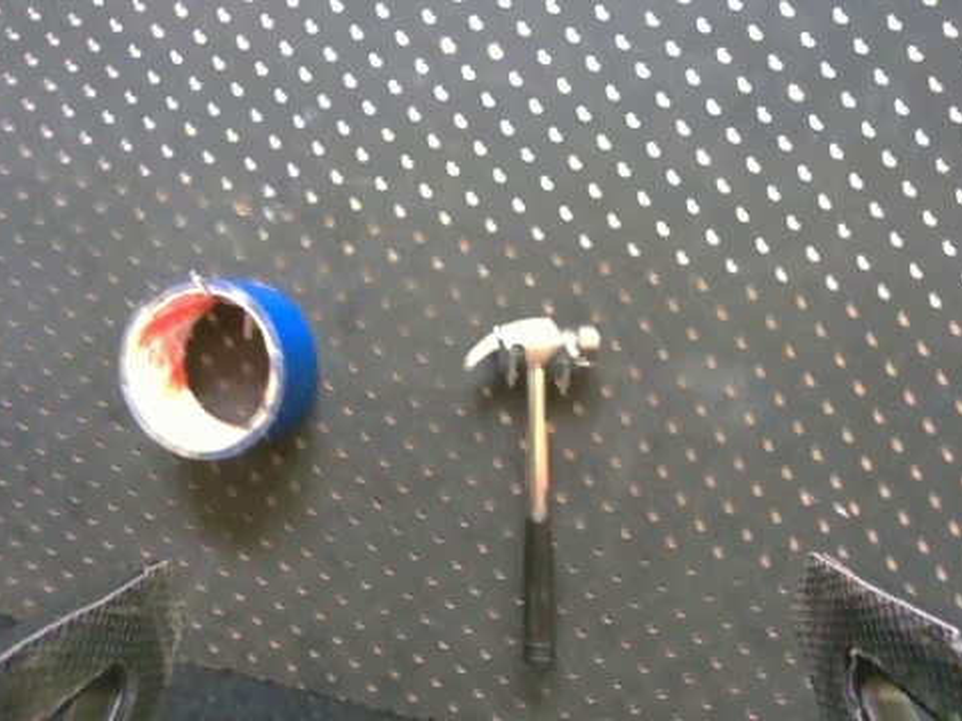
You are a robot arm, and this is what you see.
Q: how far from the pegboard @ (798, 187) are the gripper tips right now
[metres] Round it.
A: around 0.30m
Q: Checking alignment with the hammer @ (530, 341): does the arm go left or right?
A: right
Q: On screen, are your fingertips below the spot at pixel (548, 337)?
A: yes
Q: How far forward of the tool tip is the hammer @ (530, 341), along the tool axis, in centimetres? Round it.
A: around 22cm
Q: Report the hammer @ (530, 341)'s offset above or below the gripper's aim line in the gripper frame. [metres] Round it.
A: down 0.07m
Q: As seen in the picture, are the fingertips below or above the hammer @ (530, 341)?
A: below
